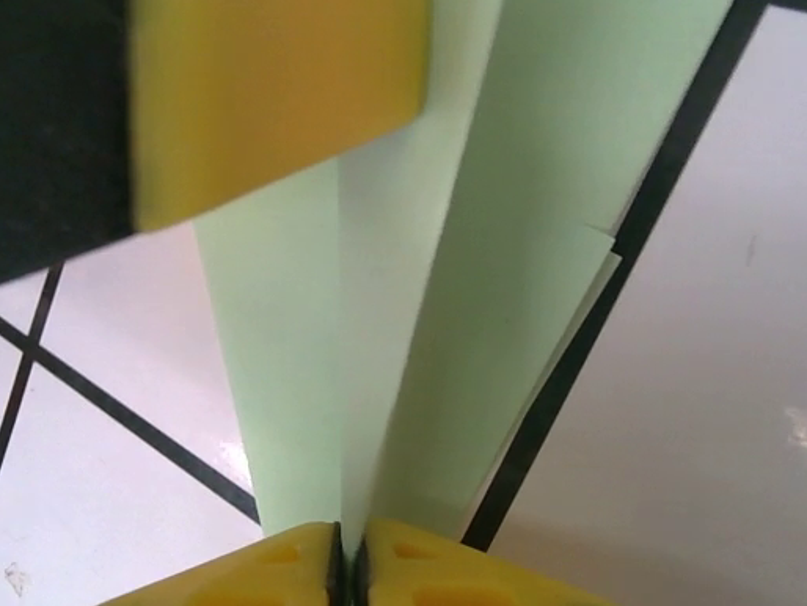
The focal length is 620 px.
Operator: For alignment with the paper at 525,176, would you move the gripper left or right?
Robot: right
Operator: From the camera's perspective on the wrist, up or down to point at the paper at 525,176?
Robot: up
